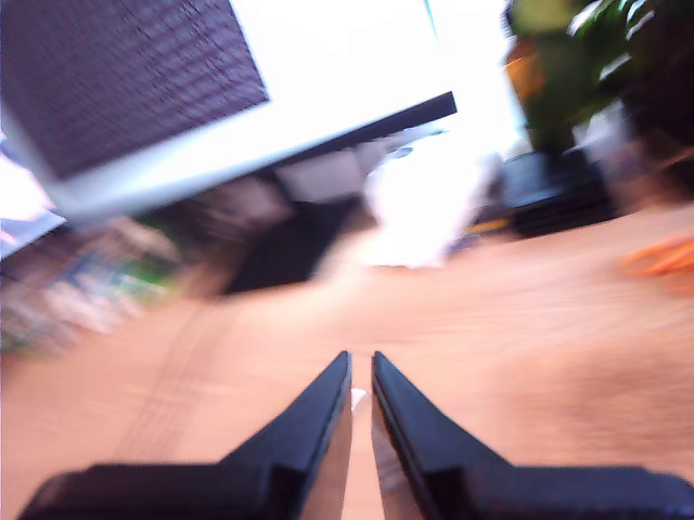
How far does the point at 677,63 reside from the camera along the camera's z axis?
1.236 feet

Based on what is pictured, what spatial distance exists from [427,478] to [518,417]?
215 mm

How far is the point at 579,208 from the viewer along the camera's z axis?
1.266 ft

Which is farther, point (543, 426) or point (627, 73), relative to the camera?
point (627, 73)

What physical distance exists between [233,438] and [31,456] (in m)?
0.235

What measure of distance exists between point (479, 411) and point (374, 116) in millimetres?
252

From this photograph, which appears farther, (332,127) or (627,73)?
(332,127)

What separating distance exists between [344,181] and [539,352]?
41.0 cm

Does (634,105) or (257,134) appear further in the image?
(257,134)

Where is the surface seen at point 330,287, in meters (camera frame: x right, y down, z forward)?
(-0.023, 0.027, 0.474)

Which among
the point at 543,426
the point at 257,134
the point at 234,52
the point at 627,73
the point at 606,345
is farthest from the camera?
the point at 257,134

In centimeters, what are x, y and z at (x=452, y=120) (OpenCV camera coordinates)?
(11.1, -15.6, 55.4)

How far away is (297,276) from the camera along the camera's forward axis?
510 mm

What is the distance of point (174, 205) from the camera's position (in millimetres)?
693

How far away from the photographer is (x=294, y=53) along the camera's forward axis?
0.408 metres

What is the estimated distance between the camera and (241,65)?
0.430 meters

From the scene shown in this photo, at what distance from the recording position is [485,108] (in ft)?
1.786

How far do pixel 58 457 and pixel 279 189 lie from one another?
37.6 centimetres

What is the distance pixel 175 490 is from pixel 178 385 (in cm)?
42.4

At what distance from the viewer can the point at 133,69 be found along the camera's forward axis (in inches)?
18.53

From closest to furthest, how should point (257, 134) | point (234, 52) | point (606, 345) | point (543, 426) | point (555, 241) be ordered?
point (543, 426)
point (606, 345)
point (555, 241)
point (234, 52)
point (257, 134)

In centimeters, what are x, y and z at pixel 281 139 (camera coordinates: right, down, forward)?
(-6.7, -11.2, 45.7)

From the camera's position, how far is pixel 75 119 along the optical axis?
0.531 meters
